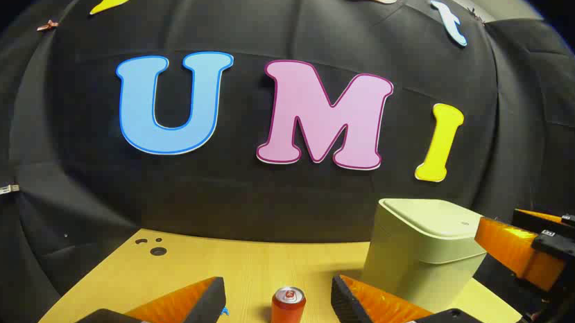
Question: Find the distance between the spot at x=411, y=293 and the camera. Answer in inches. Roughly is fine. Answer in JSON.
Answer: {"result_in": 9}

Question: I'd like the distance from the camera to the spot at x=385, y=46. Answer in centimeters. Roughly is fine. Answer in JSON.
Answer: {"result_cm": 55}

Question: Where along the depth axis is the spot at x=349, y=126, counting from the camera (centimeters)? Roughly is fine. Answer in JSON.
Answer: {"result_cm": 59}

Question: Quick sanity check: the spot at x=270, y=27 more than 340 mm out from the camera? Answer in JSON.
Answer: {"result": true}

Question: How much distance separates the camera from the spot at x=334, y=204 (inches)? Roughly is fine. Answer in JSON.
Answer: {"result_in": 26}

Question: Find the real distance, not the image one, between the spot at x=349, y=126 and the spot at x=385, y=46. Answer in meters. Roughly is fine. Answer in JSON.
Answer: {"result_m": 0.33}

